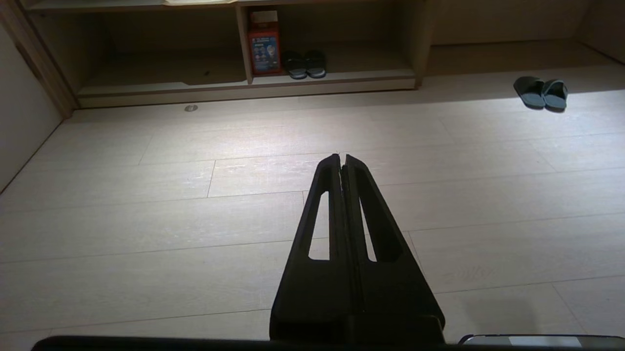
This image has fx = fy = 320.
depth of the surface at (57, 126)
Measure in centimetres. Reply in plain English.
From the lens, the surface at (57, 126) is about 138 cm away.
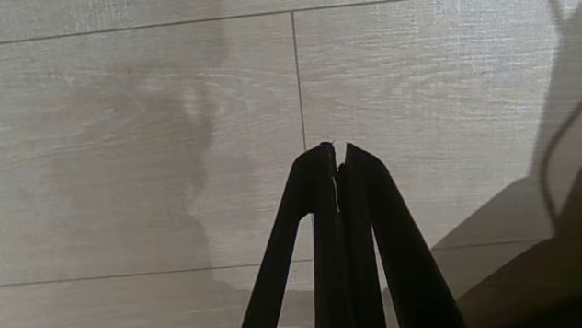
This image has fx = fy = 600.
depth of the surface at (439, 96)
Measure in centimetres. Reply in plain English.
From the lens, the surface at (439, 96) is about 44 cm away.
